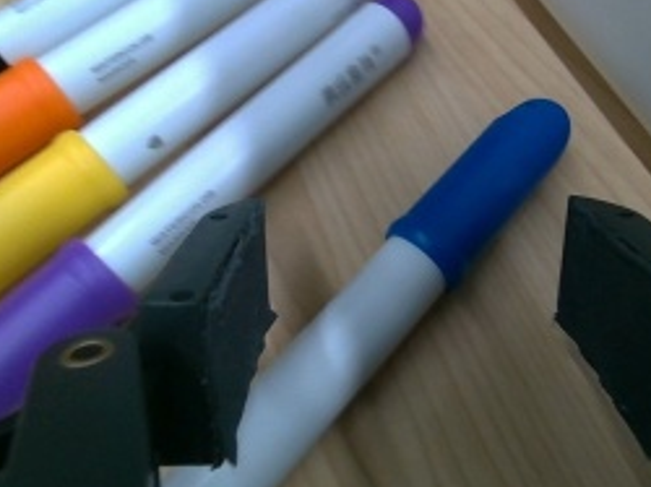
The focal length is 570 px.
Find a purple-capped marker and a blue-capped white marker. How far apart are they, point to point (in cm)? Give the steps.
Purple-capped marker: pixel (76, 295), depth ≈ 9.8 cm
Blue-capped white marker: pixel (303, 389), depth ≈ 10.0 cm
Difference across the image ≈ 4.3 cm
Depth difference = 10.0 − 9.8 = 0.2 cm
Total distance = √(difference across the image² + depth difference²) = √(4.3² + 0.2²) = 4.3 cm
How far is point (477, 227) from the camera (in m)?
0.113
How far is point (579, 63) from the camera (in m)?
0.142
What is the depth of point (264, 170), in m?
0.114
